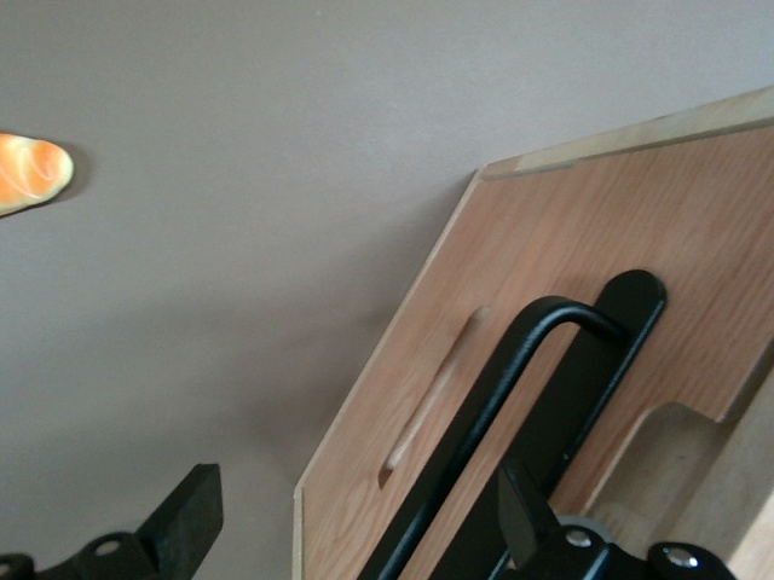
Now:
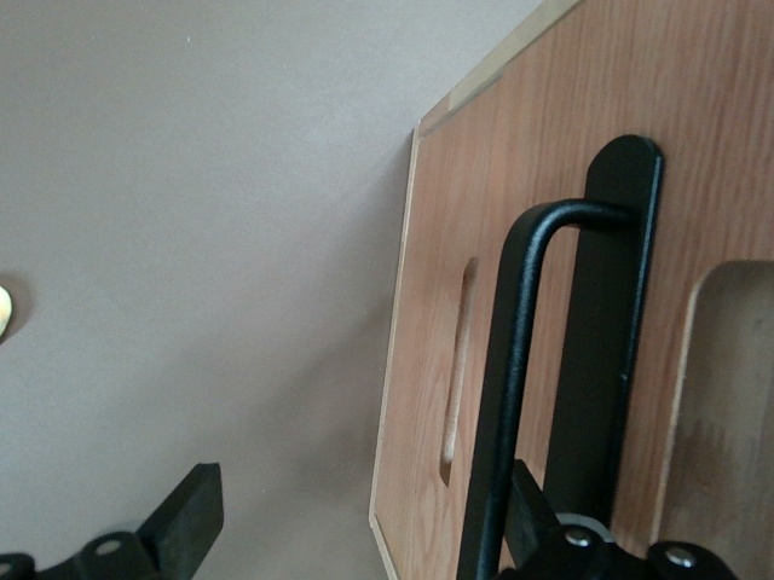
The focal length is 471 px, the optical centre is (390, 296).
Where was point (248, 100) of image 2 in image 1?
[346, 85]
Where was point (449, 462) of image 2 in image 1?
[391, 468]
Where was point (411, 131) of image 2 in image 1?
[475, 170]
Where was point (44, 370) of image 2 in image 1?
[72, 242]
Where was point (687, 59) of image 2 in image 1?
[714, 237]
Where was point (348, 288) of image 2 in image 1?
[363, 282]
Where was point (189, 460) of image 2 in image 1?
[162, 373]
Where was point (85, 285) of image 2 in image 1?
[138, 185]
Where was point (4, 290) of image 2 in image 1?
[70, 159]
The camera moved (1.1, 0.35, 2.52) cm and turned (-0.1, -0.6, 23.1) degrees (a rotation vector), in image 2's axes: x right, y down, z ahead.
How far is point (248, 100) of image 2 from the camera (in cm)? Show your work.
Same point in image 1: (346, 85)
Lens distortion: small
With the camera's turn undone = (346, 85) rotated by (0.1, 0.6, -23.1) degrees = (272, 118)
Parallax in x = 272 - 248 = 24 px
Pixels from centre = 272 - 390 = -118 px
Depth = (focal length * move right - pixels from centre * move ahead) / parallax = (471 * 1.1 - (-118) * 2.52) / 24 = (518.1 - (-297.36)) / 24 = 815.46 / 24 = 34.0 cm
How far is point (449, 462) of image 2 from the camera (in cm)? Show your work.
Same point in image 1: (391, 468)
Lens distortion: small
With the camera's turn undone = (391, 468) rotated by (0.1, 0.6, -23.1) degrees = (463, 452)
Parallax in x = 463 - 449 = 14 px
Pixels from centre = 463 - 390 = 73 px
Depth = (focal length * move right - pixels from centre * move ahead) / parallax = (471 * 1.1 - 73 * 2.52) / 14 = (518.1 - 183.96) / 14 = 334.14 / 14 = 23.9 cm
